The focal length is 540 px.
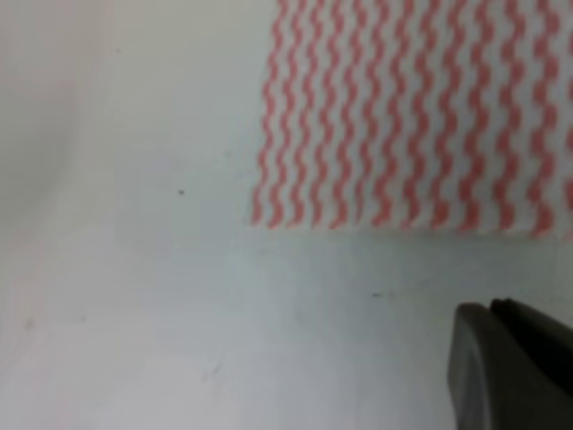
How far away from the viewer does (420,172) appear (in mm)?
269

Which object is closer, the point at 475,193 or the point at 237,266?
the point at 475,193

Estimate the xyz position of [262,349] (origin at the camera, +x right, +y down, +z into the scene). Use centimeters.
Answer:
(-0.8, 6.8, 31.1)

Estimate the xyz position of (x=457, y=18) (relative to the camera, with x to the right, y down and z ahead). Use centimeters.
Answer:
(8.9, -10.5, 27.1)

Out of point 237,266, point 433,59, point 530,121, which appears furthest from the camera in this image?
point 237,266

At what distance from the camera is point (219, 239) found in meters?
0.35

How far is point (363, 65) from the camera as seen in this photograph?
301 mm

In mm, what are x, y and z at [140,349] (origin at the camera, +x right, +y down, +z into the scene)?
(-95, 82, 379)

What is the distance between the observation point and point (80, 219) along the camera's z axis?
0.45 m

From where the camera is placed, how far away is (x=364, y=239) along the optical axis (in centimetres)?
28.2

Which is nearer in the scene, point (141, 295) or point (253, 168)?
point (253, 168)

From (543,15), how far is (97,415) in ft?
1.22

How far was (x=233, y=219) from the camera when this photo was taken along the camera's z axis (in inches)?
13.54

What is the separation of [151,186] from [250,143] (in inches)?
3.77

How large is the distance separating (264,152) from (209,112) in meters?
0.06

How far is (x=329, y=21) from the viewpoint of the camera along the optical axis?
12.58 inches

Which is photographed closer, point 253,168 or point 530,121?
point 530,121

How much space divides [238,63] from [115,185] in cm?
14.1

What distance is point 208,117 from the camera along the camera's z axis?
1.234 feet

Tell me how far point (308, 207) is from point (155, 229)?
0.439 ft

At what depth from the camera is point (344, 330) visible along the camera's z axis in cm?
28.0

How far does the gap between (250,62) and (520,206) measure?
0.20 meters

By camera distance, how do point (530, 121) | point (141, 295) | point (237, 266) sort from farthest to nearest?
point (141, 295)
point (237, 266)
point (530, 121)
